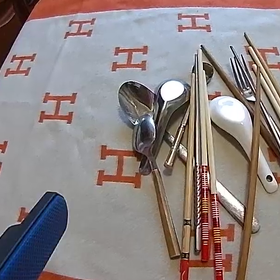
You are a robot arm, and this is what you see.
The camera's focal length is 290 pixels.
What is the direct line distance between the white ceramic spoon at (x=233, y=116) and the surface at (x=134, y=145) (centimetres)? Answer in a sentence. As the crow flies, the white ceramic spoon at (x=233, y=116) to the surface at (x=134, y=145) is 10.6 cm.
Tell me which of the surface at (x=101, y=76) and the white ceramic spoon at (x=233, y=116) is more distant from the lens. Answer in a sentence. Looking at the surface at (x=101, y=76) and the white ceramic spoon at (x=233, y=116), the one further back is the surface at (x=101, y=76).
The fork at (x=240, y=78) vs the surface at (x=145, y=50): is the first one nearer the camera? Return a boolean. True
Estimate the distance from the camera to the surface at (x=39, y=76). Measure in centimetres. Answer in a sentence. In this image, the depth of the surface at (x=39, y=76) is roughly 37.9 cm.
